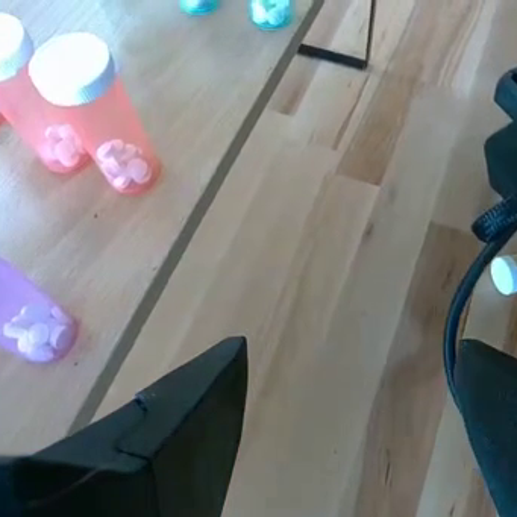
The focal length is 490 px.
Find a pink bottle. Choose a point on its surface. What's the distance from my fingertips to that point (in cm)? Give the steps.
Where the fingertips would meet: pixel (362, 363), depth: about 11.0 cm
Pink bottle: pixel (76, 81), depth: about 15.6 cm
Forward = object depth - fingertip depth = 15.6 - 11.0 = 4.6 cm
Right of the fingertips: about -8.7 cm
Down from the fingertips: about -8.2 cm
Distance = sqrt(forward^2 + right^2 + down^2) = sqrt(4.6^2 + (-8.7)^2 + (-8.2)^2) = 12.8 cm
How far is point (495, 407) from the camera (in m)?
0.088
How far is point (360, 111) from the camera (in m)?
0.415
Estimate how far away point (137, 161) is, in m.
0.200
